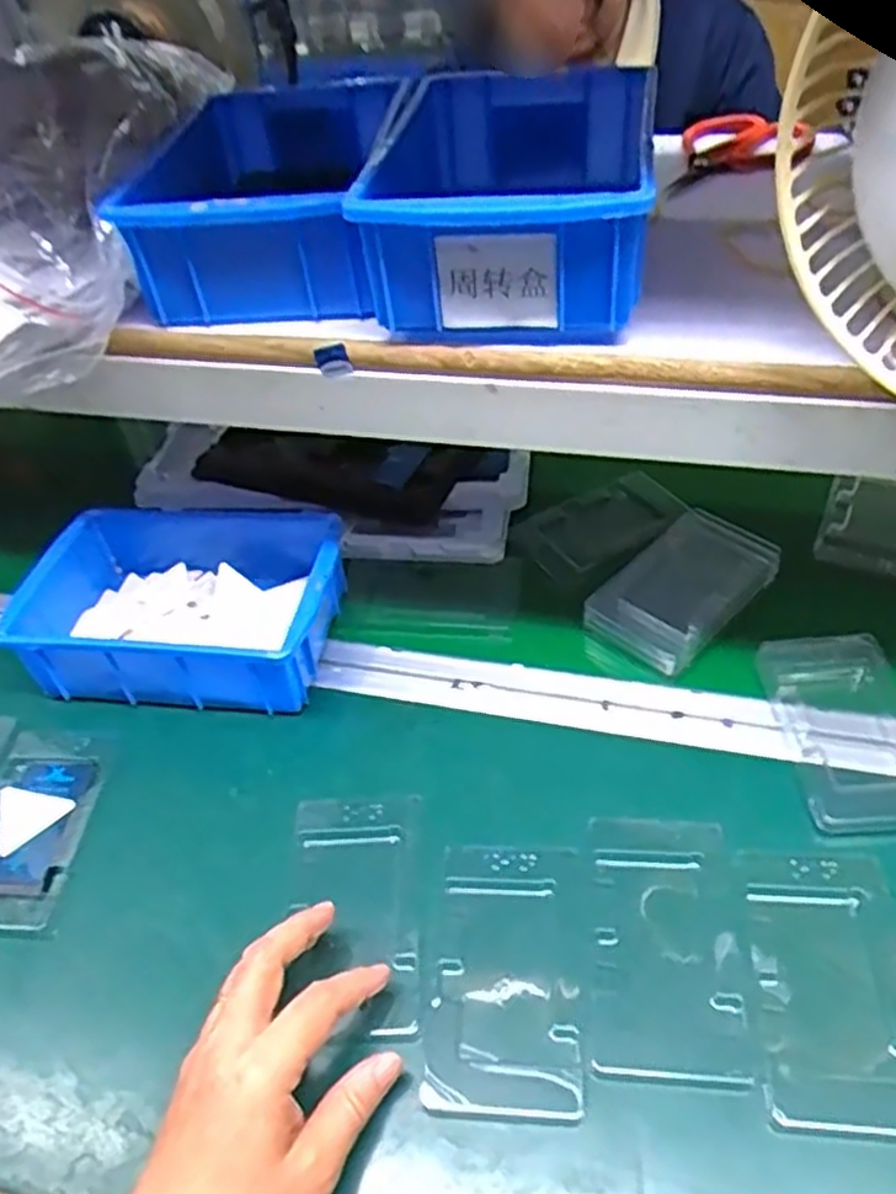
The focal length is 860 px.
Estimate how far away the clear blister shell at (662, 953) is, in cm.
42.9
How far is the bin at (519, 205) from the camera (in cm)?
44.1
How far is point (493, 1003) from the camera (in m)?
0.420
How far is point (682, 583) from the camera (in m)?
0.565
